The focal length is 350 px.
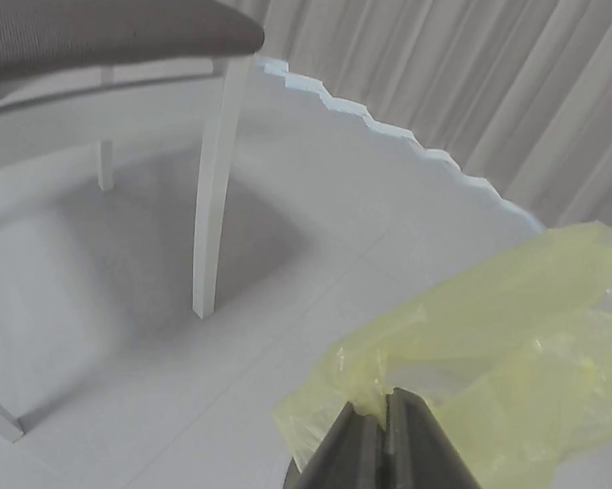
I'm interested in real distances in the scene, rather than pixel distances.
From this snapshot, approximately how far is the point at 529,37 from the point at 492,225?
646 millimetres

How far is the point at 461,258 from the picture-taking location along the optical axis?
2.815 feet

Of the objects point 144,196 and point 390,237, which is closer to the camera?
point 144,196

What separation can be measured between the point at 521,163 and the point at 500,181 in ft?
0.355

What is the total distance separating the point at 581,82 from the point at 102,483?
1.427 meters

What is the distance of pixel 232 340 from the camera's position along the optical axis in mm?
553

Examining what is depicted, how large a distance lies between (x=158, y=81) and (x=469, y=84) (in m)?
1.134

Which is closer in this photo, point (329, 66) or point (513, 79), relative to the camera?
point (513, 79)

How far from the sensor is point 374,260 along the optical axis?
769 mm

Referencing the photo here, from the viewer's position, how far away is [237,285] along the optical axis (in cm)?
63.3

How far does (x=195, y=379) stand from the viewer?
49.3 cm

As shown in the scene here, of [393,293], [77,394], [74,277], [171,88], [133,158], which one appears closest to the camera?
[171,88]

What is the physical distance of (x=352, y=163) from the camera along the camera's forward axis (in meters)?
1.062

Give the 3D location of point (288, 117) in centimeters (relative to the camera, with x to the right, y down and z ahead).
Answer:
(-7.0, -43.5, 117.6)

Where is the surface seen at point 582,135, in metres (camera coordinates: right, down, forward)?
(0.909, -0.355, 0.896)

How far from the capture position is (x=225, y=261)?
26.27 inches

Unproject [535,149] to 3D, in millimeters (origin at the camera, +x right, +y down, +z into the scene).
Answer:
(766, -315, 991)

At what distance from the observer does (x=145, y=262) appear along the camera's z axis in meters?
0.612

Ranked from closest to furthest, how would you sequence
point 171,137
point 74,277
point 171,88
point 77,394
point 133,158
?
point 171,88 → point 77,394 → point 74,277 → point 133,158 → point 171,137

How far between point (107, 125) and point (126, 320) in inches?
14.44

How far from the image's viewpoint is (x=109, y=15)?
21.7 cm

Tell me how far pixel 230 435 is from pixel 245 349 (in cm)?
13.6
